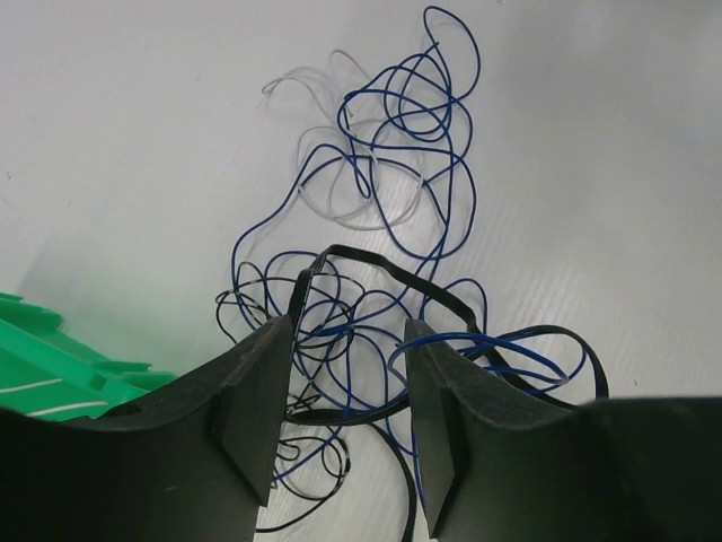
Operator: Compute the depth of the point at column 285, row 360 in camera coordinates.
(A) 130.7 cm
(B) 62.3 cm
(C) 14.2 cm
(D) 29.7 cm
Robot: (C) 14.2 cm
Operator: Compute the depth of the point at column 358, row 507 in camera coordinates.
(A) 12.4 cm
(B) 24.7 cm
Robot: (B) 24.7 cm
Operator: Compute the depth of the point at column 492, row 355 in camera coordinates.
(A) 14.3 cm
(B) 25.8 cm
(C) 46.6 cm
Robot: (B) 25.8 cm
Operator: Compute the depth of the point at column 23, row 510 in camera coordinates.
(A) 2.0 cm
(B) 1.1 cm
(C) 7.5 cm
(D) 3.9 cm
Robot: (D) 3.9 cm
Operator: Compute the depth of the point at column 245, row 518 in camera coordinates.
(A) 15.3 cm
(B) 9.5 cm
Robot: (B) 9.5 cm
